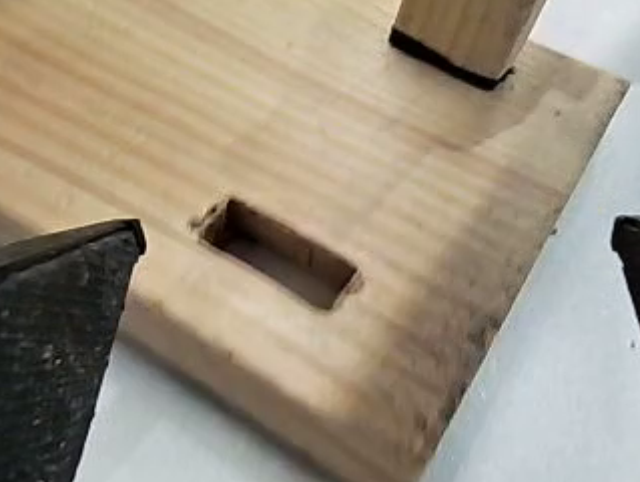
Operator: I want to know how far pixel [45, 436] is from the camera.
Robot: 7.5 centimetres.
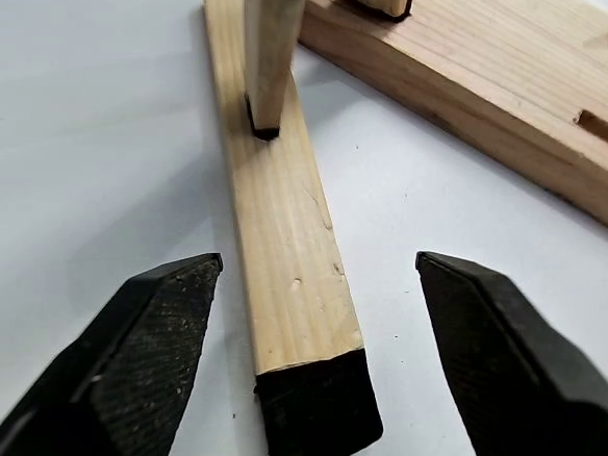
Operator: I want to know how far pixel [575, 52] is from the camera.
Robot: 17.9 centimetres.
